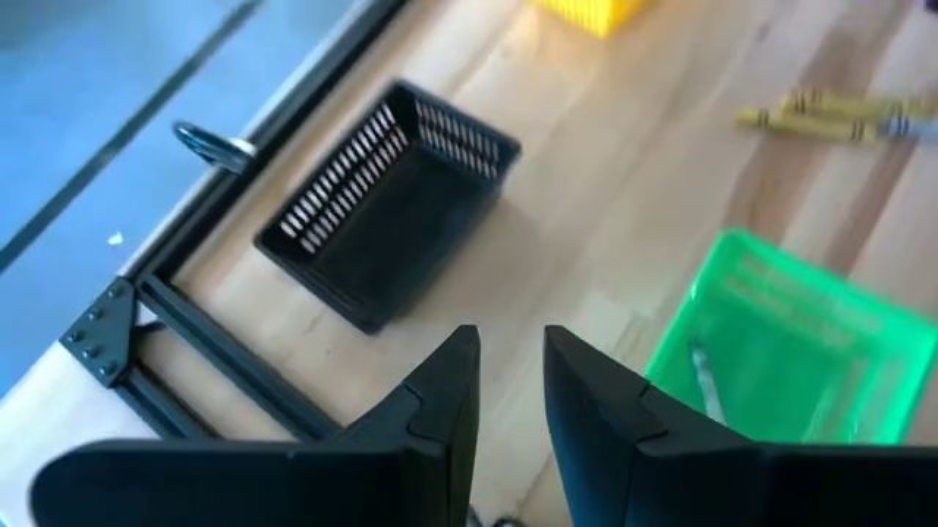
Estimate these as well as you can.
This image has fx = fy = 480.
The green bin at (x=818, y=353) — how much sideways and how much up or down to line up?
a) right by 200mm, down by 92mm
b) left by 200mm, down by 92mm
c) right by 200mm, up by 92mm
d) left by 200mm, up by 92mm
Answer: a) right by 200mm, down by 92mm
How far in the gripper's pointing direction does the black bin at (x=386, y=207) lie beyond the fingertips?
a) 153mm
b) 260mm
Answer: b) 260mm
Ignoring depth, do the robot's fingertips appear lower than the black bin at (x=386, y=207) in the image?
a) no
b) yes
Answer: b) yes
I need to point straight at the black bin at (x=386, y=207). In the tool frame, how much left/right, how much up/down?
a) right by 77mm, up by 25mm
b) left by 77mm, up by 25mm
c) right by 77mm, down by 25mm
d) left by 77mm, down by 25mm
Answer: d) left by 77mm, down by 25mm
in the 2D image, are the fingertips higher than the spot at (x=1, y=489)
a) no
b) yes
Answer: b) yes
